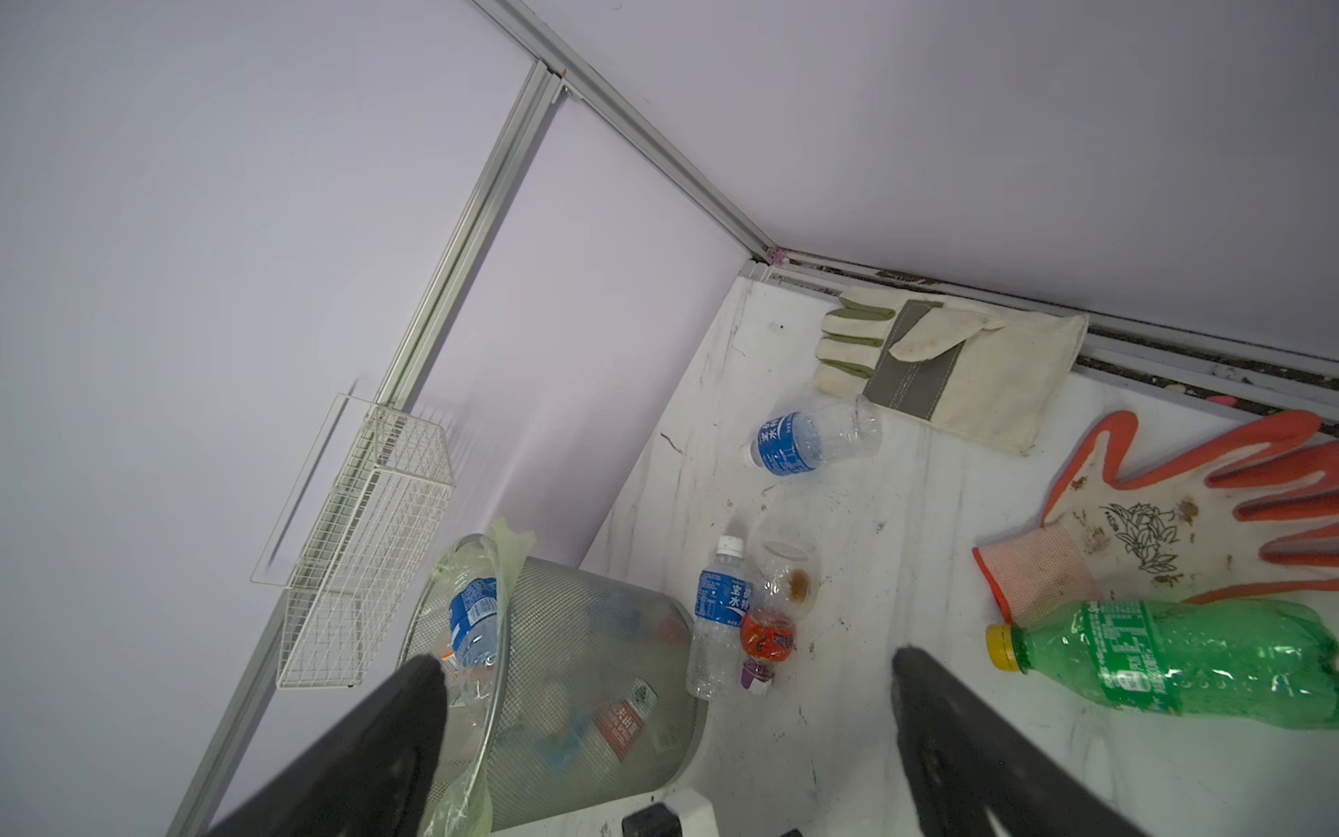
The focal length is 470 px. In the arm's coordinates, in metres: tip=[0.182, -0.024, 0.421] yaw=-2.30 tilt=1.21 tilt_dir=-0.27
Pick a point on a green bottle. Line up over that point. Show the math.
Green bottle: pixel (1151, 646)
Where the gripper would land: (1085, 685)
Error right in the picture ≈ 0.039 m
Error up in the picture ≈ 0.018 m
Picture right, in the arm's axes = (cos(yaw), sin(yaw)) = (cos(-2.30), sin(-2.30)) = (-0.666, -0.746)
Picture up, in the arm's axes = (-sin(yaw), cos(yaw)) = (0.746, -0.666)
Move = error right * picture right + error up * picture up = 0.039 * (-0.666, -0.746) + 0.018 * (0.746, -0.666) = (-0.013, -0.041) m
New position = tip + move = (0.182, -0.024) + (-0.013, -0.041) = (0.169, -0.065) m
Length of the move = sqrt((-0.013)^2 + (-0.041)^2) = 0.043 m
Lined up before moving (within 0.02 m)? 0.043 >= 0.02, so no
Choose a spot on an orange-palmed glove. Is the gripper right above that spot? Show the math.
Orange-palmed glove: pixel (1183, 533)
Where the gripper would land: (1085, 685)
Error right in the picture ≈ 0.076 m
Error up in the picture ≈ 0.081 m
Picture right, in the arm's axes = (cos(yaw), sin(yaw)) = (cos(-2.30), sin(-2.30)) = (-0.666, -0.746)
Picture up, in the arm's axes = (-sin(yaw), cos(yaw)) = (0.746, -0.666)
Move = error right * picture right + error up * picture up = 0.076 * (-0.666, -0.746) + 0.081 * (0.746, -0.666) = (0.010, -0.111) m
New position = tip + move = (0.182, -0.024) + (0.010, -0.111) = (0.192, -0.135) m
Length of the move = sqrt(0.010^2 + (-0.111)^2) = 0.111 m
Lined up (within 0.02 m)? 0.111 >= 0.02, so no
